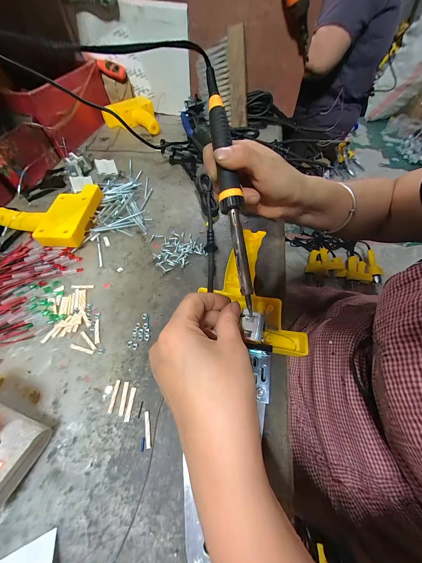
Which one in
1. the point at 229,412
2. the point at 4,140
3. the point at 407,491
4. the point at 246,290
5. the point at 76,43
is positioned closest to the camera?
the point at 229,412

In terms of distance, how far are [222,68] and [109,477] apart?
0.760 m

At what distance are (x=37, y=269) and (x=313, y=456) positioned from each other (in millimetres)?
483

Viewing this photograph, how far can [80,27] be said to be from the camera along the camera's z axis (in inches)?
19.37

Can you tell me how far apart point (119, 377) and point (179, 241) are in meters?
0.204

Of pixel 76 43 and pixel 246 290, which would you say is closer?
pixel 246 290

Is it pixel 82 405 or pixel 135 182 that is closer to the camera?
pixel 82 405

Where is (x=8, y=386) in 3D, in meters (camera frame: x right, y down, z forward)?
(-0.218, 0.113, 0.223)

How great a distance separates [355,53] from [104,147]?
0.938 metres

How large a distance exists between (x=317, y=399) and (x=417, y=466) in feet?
0.505

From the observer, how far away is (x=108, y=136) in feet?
1.774

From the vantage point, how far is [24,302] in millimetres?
264

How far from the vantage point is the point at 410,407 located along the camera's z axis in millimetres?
176

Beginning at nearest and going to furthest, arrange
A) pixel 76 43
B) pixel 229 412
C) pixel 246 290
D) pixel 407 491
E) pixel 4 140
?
pixel 229 412 < pixel 246 290 < pixel 407 491 < pixel 4 140 < pixel 76 43

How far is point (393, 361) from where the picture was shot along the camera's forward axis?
201 mm

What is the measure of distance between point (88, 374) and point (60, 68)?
0.792m

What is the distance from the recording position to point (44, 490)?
0.178m

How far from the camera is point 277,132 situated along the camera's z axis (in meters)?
0.549

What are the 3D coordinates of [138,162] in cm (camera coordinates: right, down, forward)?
(-16.3, -26.8, 46.7)

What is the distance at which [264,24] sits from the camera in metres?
0.465

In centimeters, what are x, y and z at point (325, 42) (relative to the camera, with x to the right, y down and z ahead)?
(36.2, -75.8, 65.7)

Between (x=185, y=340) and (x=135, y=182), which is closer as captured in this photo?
(x=185, y=340)

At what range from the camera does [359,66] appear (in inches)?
30.50
